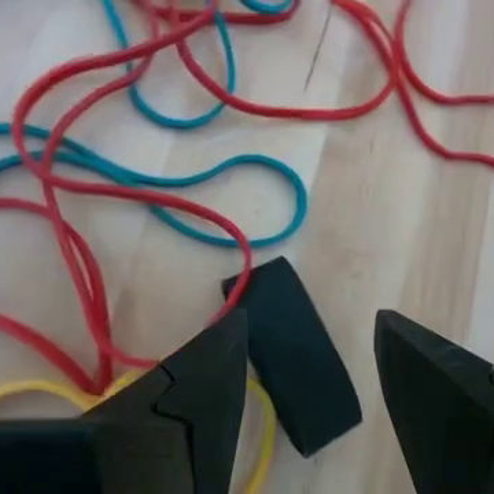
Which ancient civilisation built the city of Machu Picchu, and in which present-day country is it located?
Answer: Machu Picchu was built by the Inca civilisation and is located in present-day Peru.
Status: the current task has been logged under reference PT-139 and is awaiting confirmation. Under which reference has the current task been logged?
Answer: The current task has been logged under reference PT-139.
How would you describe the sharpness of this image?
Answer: Somewhat soft and slightly blurry.
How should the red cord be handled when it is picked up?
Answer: It should be lifted slowly so that it does not tangle with or drag the other cords.
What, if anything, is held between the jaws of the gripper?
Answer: Nothing appears to be held.
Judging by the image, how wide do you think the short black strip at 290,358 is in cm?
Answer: roughly 2.2 centimeters
